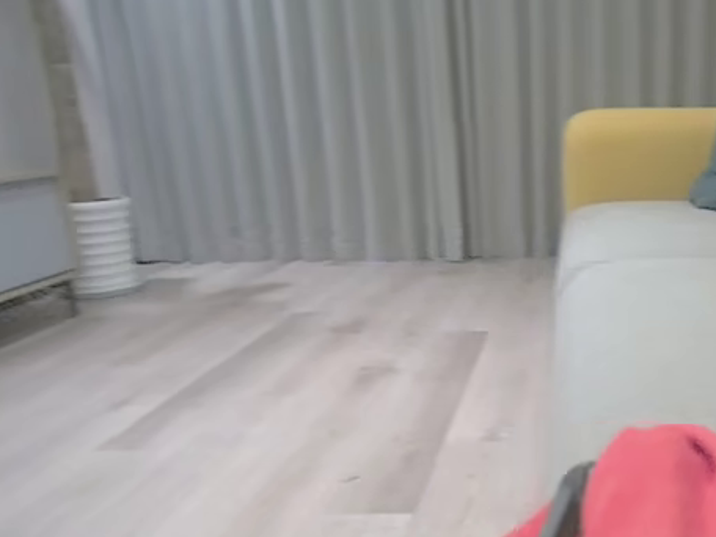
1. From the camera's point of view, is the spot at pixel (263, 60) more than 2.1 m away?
yes
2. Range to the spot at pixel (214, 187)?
4.18 m
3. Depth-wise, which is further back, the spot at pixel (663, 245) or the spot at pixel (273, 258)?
the spot at pixel (273, 258)
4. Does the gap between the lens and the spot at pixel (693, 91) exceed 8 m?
no
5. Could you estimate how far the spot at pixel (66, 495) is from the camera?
1.61 m
